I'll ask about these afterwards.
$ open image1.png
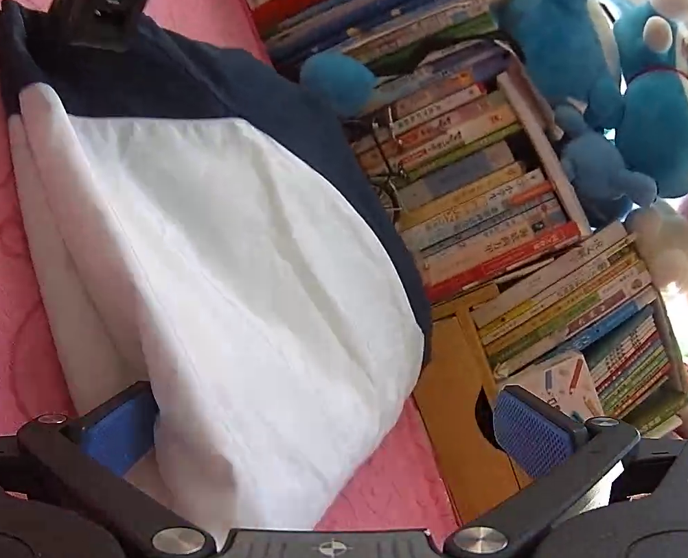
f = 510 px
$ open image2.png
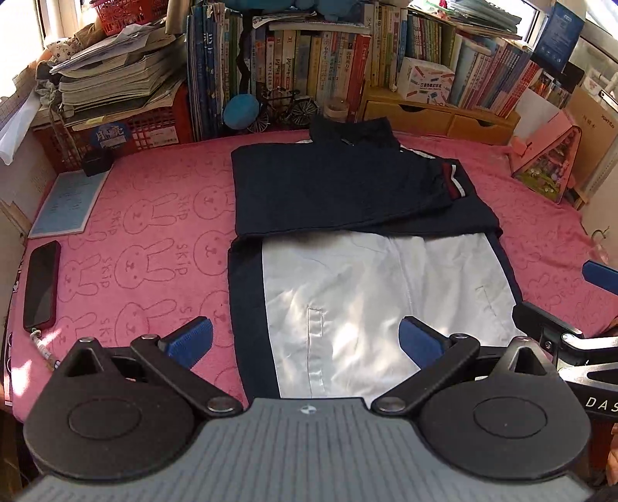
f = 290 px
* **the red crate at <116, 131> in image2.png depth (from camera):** 18 in.
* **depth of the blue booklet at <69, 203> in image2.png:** 17 in.
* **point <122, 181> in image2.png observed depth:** 19 in.
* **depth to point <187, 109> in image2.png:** 19 in.
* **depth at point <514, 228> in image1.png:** 21 in.
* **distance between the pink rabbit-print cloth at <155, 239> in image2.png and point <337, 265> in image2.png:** 11 in.
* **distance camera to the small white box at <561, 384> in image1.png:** 19 in.
